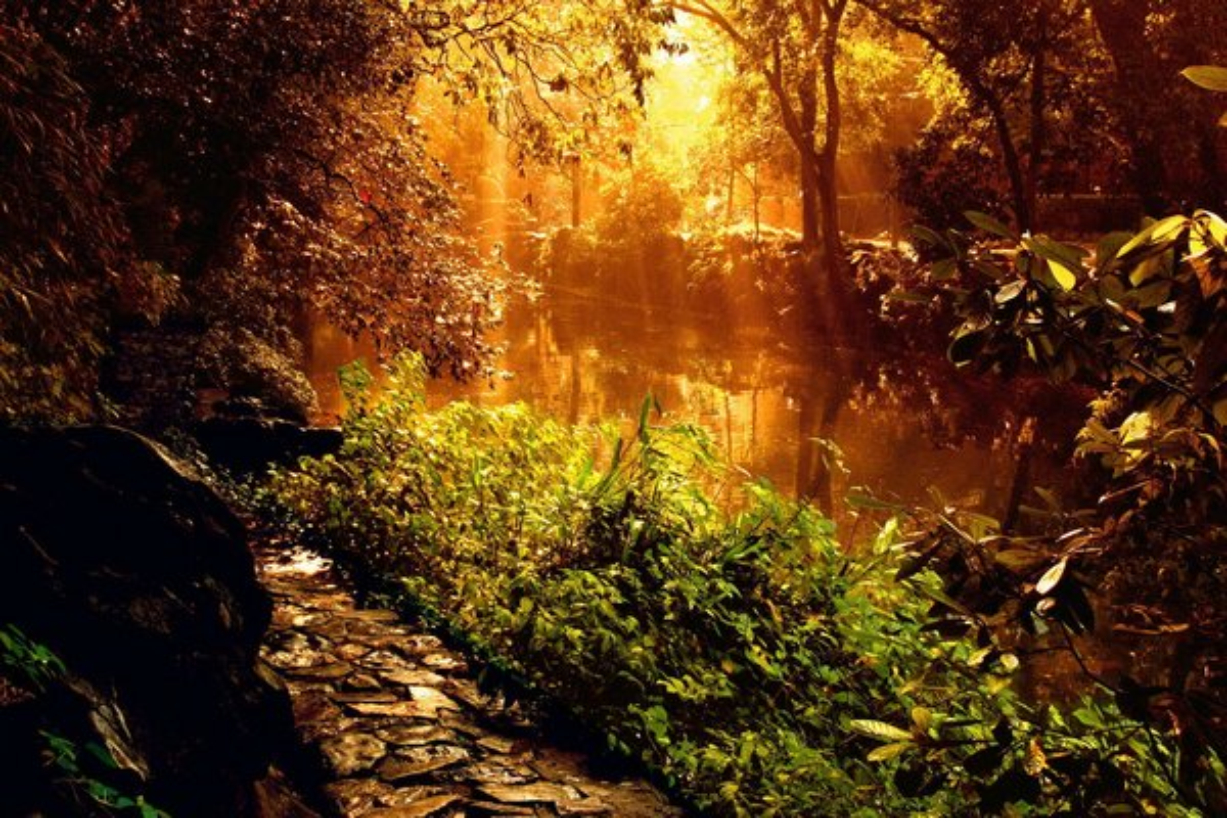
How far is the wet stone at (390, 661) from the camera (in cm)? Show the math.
Opposite edges: (363, 665), (412, 665)
Actual span ~ 31.5 cm
Span in pixels = 412 - 363 = 49 px
Focal length ~ 920 px
Depth = focal length * actual span / span in pixels = 920 * 31.5 / 49 = 591.4 cm
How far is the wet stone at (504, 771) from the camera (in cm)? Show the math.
Opposite edges: (465, 773), (536, 774)
Actual span ~ 36.6 cm
Span in pixels = sqrt((536 - 465)**2 + (774 - 773)**2) = 71 px
Depth = focal length * actual span / span in pixels = 920 * 36.6 / 71 = 474.3 cm
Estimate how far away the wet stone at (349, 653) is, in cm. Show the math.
Opposite edges: (334, 649), (367, 653)
Actual span ~ 22.0 cm
Span in pixels = sqrt((367 - 334)**2 + (653 - 649)**2) = 33 px
Depth = focal length * actual span / span in pixels = 920 * 22.0 / 33 = 613.3 cm
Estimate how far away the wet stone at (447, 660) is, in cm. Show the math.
Opposite edges: (422, 661), (466, 663)
Actual span ~ 29.2 cm
Span in pixels = sqrt((466 - 422)**2 + (663 - 661)**2) = 44 px
Depth = focal length * actual span / span in pixels = 920 * 29.2 / 44 = 610.5 cm
